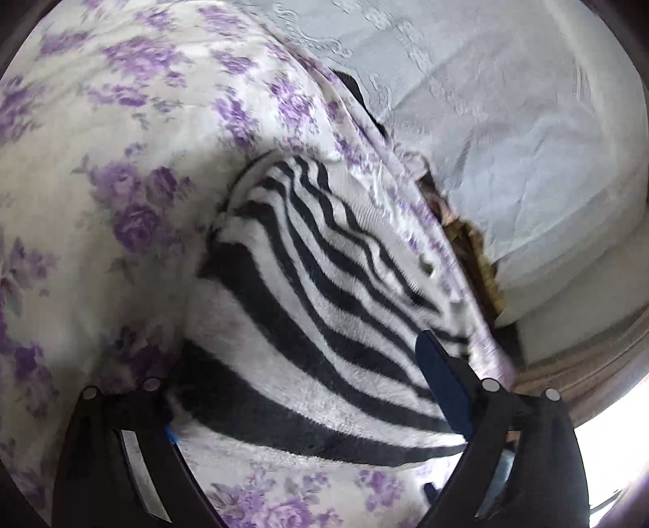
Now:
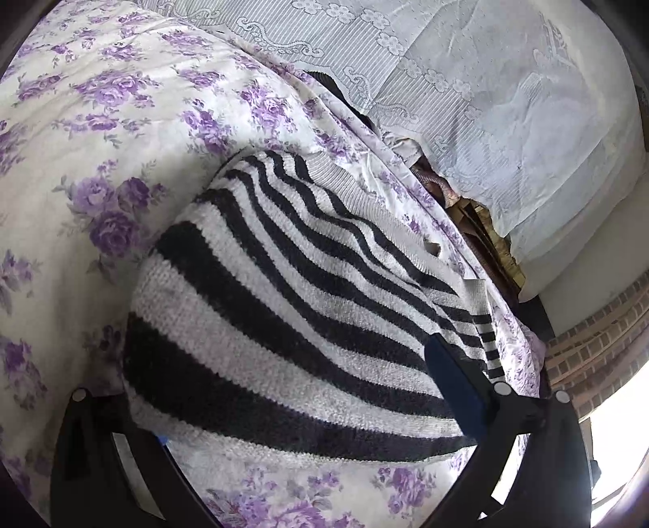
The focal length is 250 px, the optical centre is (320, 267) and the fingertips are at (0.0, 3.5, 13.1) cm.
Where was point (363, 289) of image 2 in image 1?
[366, 306]
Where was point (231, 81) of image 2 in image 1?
[262, 71]
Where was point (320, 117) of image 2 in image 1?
[340, 122]
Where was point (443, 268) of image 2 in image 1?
[433, 288]
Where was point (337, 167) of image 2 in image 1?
[353, 179]
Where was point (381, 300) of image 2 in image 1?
[380, 318]
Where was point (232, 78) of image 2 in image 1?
[263, 67]
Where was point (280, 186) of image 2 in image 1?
[304, 196]
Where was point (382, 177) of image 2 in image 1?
[390, 192]
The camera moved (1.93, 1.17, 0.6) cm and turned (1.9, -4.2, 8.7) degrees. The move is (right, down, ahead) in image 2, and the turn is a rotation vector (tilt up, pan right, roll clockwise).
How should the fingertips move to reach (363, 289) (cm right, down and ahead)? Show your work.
In image 1: (366, 306)
Lens distortion: small
With the camera's turn undone = (366, 306) rotated by (-1.9, 4.2, -8.7) degrees = (392, 306)
Parallax in x = 392 − 363 = 29 px
Pixels from centre = 392 − 320 = 72 px
Depth = (focal length × move right − pixels from centre × move ahead) / parallax = (250 × 1.93 − 72 × 0.6) / 29 = (482.5 − 43.2) / 29 = 439.3 / 29 = 15.1 cm
Right of the camera = (x − centre x) × depth / focal length = (363 − 320) × 15.1 / 250 = 2.6 cm
Down from the camera = (y − centre y) × depth / focal length = (289 − 267) × 15.1 / 250 = 1.3 cm
From the fingertips = (right, down, depth) − fingertips = (2.6, 1.3, 15.1) − (0.0, 3.5, 13.1) = (2.6, -2.2, 2.0) cm
Between the fingers? no
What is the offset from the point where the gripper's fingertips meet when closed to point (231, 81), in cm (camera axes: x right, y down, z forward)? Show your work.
In image 1: (262, 71)
Lens distortion: too large to triangulate
Depth ≈ 18.5 cm
Right of the camera ≈ -8.9 cm
Down from the camera ≈ -18.4 cm
From the fingertips = (right, down, depth) − fingertips = (-8.9, -18.4, 18.5) − (0.0, 3.5, 13.1) = (-8.9, -21.9, 5.4) cm
Between the fingers? no
